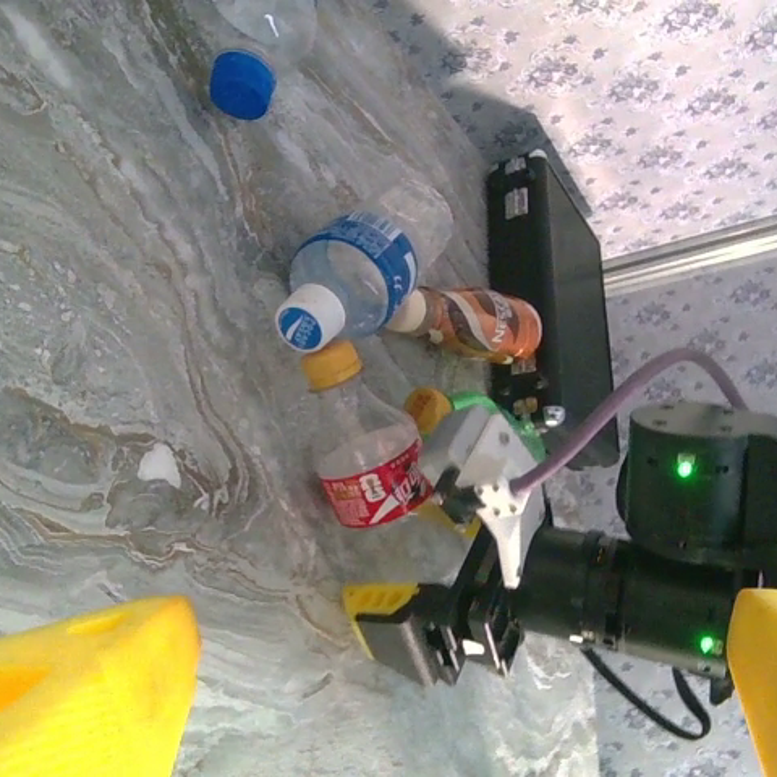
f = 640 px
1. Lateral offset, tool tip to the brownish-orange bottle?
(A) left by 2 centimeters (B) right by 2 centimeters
(B)
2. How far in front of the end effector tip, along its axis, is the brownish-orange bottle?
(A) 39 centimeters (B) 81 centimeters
(A)
